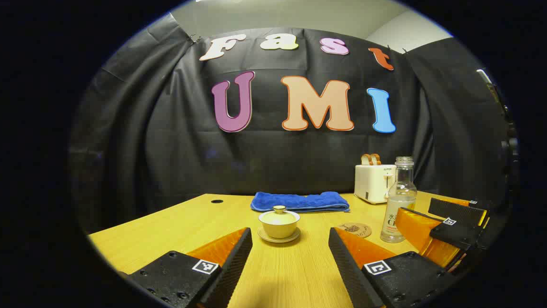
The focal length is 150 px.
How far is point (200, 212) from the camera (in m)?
0.448
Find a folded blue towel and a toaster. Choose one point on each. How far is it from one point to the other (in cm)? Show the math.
Folded blue towel: pixel (300, 201), depth ~ 49.6 cm
Toaster: pixel (373, 182), depth ~ 50.8 cm
Difference across the image ~ 28.8 cm
Depth difference = 50.8 - 49.6 = 1.2 cm
Total distance = sqrt(difference across the image**2 + depth difference**2) = sqrt(28.8**2 + 1.2**2) = 28.8 cm
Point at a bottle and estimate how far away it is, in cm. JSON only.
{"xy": [399, 200], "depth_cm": 23.6}
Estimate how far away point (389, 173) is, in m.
0.479
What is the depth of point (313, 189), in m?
0.725
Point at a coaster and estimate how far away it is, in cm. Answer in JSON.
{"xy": [354, 229], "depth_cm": 33.2}
